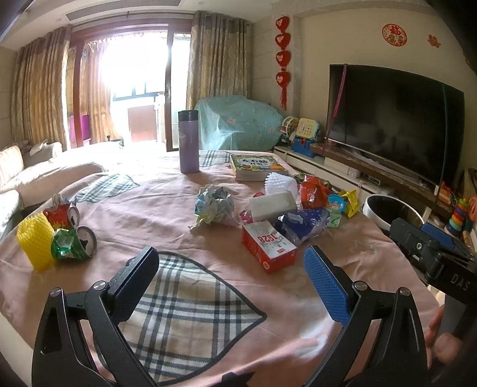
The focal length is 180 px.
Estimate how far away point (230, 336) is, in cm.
14.9
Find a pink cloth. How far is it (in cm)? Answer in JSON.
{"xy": [167, 214], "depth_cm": 35.3}
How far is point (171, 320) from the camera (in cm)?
16.2
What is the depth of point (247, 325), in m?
0.16
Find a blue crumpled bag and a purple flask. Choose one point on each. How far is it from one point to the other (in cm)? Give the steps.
Blue crumpled bag: at (301, 224), depth ≈ 26.1 cm
Purple flask: at (188, 141), depth ≈ 52.1 cm
Difference across the image ≈ 30.8 cm
Depth difference = 52.1 - 26.1 = 26.0 cm
Distance = √(difference across the image² + depth difference²) = √(30.8² + 26.0²) = 40.3 cm
